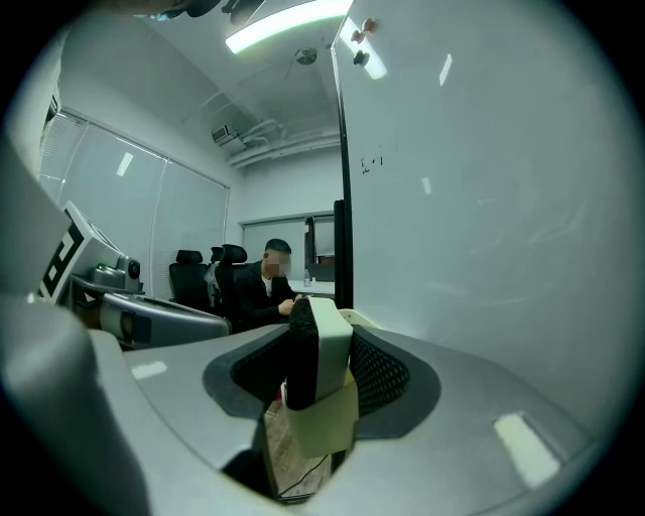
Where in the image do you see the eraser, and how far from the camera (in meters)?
(319, 348), 0.076 meters

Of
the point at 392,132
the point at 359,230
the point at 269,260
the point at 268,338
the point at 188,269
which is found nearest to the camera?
the point at 268,338

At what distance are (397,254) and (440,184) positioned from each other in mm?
67

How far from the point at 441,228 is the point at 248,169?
131.84 inches

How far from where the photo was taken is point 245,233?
8.736 feet

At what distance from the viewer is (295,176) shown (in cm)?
233.4

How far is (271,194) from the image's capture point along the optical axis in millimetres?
2438

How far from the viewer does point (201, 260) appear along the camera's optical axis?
1682mm

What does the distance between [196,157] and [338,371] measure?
2.896 m

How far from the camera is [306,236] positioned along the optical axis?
7.841 feet

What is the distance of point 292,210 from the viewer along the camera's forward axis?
234.2cm

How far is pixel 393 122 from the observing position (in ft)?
0.375

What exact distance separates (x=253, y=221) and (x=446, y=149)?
2.838 m

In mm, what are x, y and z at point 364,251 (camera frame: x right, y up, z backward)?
(51, 4, -183)

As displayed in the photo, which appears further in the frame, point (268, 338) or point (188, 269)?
point (188, 269)

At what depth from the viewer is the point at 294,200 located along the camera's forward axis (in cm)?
233.7

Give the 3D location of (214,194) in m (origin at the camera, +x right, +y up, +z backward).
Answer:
(-1.755, 0.975, -2.064)

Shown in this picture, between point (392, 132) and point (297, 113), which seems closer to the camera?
point (392, 132)
